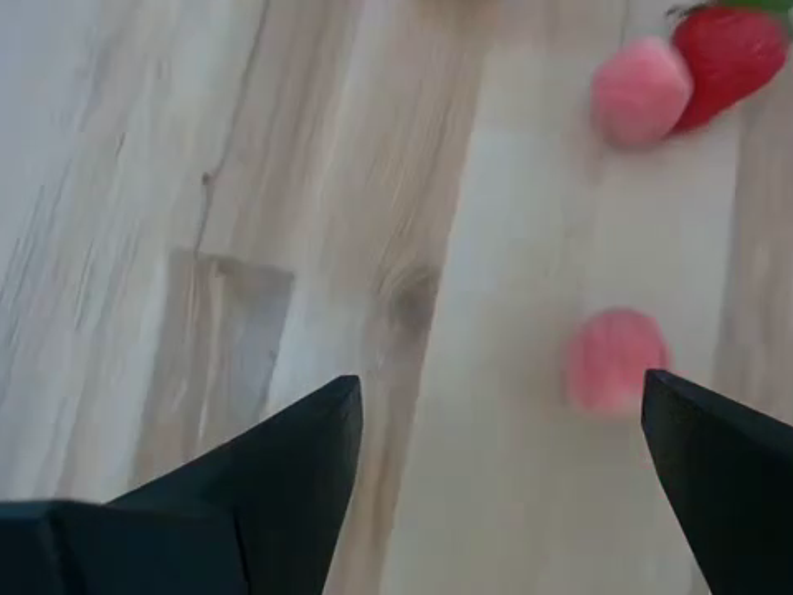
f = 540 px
Query: Does 1 cm of forward motion overshoot the small pink fruit near column 615, row 359, in terms of where the gripper's fingertips end up? True or false?
Result: False.
Query: Judging by the camera view, is the strawberry near column 729, row 60 farther away than 30 cm from the gripper's fingertips, straight-line? True or false?
Result: False.
Query: Gripper to the right of the small pink fruit near column 615, row 359? True or false?
Result: False.
Query: Ignoring horizontal offset, is the strawberry near column 729, row 60 down or up from the small pink fruit near column 615, row 359 in the frame?
Result: Up.
